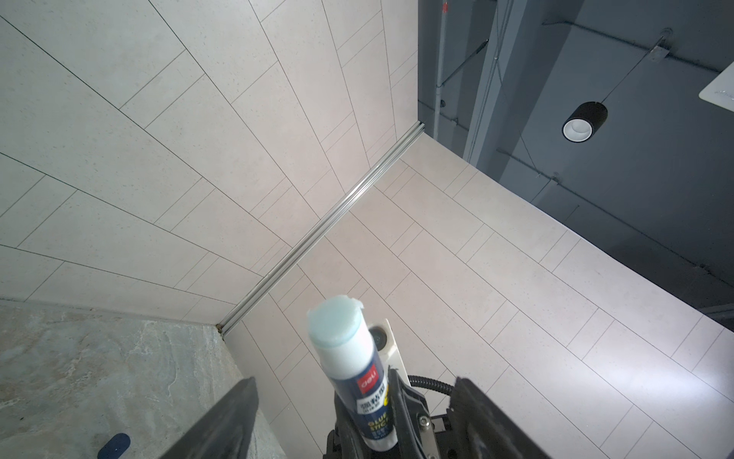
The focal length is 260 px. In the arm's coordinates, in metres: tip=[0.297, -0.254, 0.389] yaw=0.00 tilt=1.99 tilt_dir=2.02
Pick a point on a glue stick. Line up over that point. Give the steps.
Glue stick: pixel (353, 381)
Where the gripper would land: below the picture
Gap right in the picture ≈ 0.001 m
Gap up in the picture ≈ 0.016 m
Picture right, in the arm's axes = (cos(yaw), sin(yaw)) = (cos(0.00), sin(0.00)) = (1.000, 0.000)
Picture up, in the arm's axes = (-sin(yaw), cos(yaw)) = (0.000, 1.000)
Move = gap right × picture right + gap up × picture up = 0.001 × (1.000, 0.000) + 0.016 × (0.000, 1.000) = (0.001, 0.016) m
New position = tip + move = (0.297, -0.254) + (0.001, 0.016) = (0.298, -0.238) m
Length of the move = √(0.001² + 0.016²) = 0.016 m
Already lined up (within 0.02 m)? 0.016 < 0.02, so yes
